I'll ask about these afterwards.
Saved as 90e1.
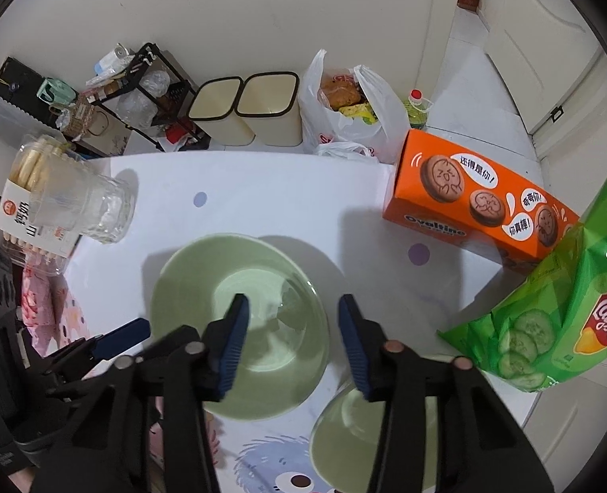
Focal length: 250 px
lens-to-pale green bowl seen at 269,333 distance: 0.182 metres
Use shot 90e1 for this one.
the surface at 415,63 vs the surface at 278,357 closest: the surface at 278,357
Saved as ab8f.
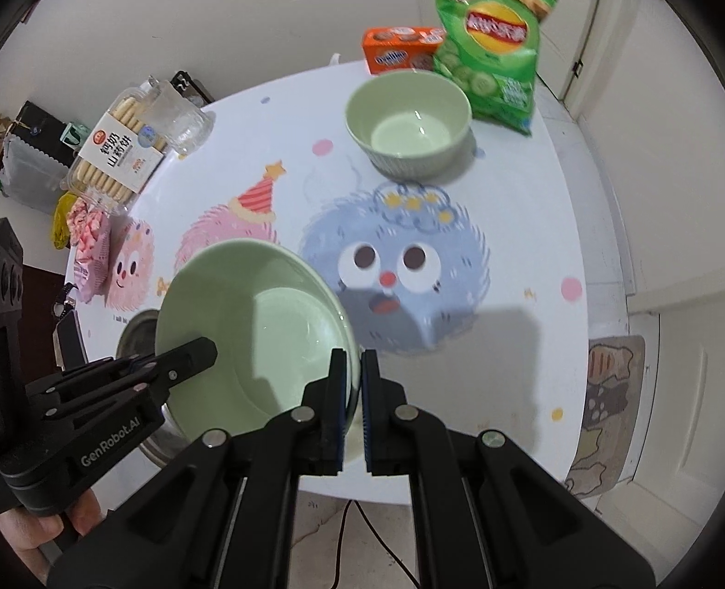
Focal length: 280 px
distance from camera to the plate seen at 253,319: 0.167 metres
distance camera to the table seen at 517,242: 0.233 metres
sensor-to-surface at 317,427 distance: 0.076 metres
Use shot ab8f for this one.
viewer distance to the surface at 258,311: 0.167 metres
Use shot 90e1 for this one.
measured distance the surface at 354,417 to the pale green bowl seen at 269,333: 0.100 metres
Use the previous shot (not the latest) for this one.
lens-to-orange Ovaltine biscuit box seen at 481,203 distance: 0.110 metres
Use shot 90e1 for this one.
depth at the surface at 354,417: 0.159 metres
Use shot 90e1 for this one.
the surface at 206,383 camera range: 0.066 metres
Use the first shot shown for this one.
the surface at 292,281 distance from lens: 0.178 metres
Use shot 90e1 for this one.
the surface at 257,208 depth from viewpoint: 0.196 metres
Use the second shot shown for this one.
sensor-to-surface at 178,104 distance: 0.271 metres
